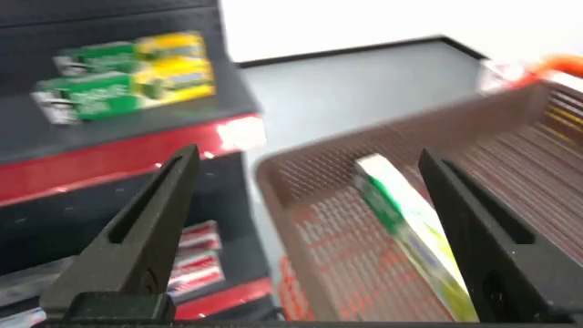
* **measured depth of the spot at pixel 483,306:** 8.3 cm
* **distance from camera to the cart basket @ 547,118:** 55.1 cm
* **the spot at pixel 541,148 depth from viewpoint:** 52.5 cm
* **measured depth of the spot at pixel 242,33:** 208.2 cm
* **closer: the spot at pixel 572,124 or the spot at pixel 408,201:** the spot at pixel 408,201
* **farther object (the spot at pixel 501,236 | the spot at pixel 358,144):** the spot at pixel 358,144
